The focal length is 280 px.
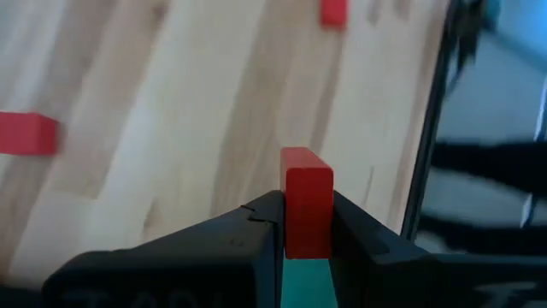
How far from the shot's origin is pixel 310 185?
3.43 inches

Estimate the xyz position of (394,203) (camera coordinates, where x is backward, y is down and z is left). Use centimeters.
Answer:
(-34.1, 5.7, -14.6)

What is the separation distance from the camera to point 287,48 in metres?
0.307

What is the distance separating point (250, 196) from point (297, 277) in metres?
0.098

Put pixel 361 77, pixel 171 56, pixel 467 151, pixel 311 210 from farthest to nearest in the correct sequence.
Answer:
pixel 467 151, pixel 361 77, pixel 171 56, pixel 311 210

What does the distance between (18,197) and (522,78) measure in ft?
1.940

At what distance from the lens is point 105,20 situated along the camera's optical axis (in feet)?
0.839

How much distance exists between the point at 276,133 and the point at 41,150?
20.5 centimetres

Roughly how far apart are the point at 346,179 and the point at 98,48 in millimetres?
284

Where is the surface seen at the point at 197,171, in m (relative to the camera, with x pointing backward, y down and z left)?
(-0.273, 0.015, 0.077)

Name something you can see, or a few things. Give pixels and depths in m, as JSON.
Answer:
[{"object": "red bar block", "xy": [307, 212], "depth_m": 0.088}]

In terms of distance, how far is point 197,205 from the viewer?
0.272m

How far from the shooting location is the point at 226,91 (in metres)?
0.285

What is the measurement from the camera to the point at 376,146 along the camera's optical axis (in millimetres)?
335

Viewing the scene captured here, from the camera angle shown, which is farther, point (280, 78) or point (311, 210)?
point (280, 78)

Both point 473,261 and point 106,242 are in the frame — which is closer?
point 473,261

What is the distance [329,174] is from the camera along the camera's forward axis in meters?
0.087

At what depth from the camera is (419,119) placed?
1.168 ft
